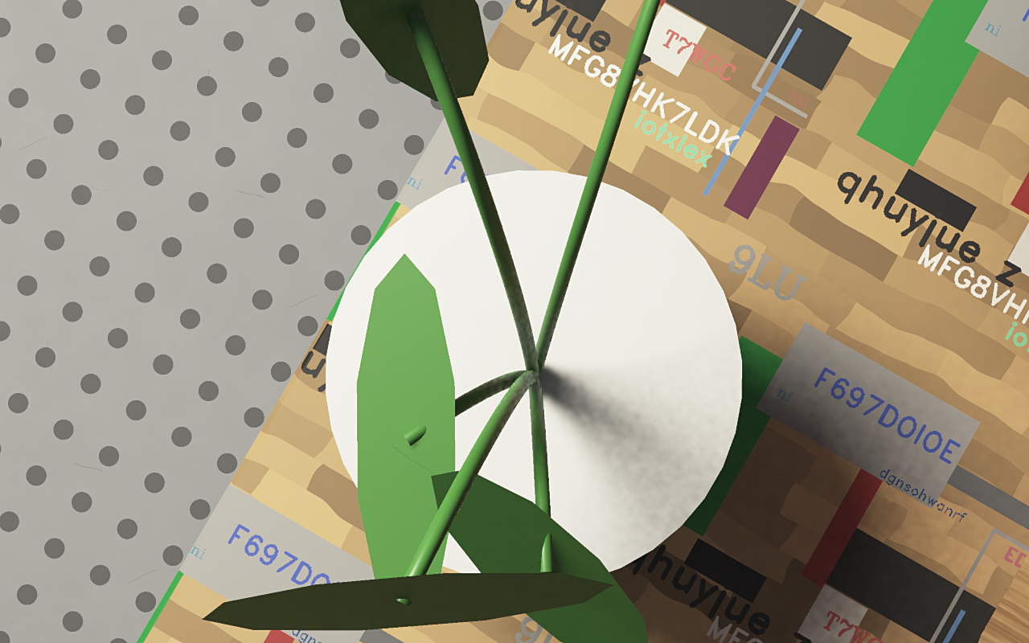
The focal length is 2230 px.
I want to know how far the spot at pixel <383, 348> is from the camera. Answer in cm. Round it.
56
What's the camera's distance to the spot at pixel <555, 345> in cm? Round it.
69
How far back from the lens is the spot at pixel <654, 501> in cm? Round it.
69
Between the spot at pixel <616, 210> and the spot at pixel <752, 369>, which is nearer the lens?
spot at pixel <616, 210>
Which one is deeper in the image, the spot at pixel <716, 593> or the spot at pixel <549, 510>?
spot at pixel <716, 593>
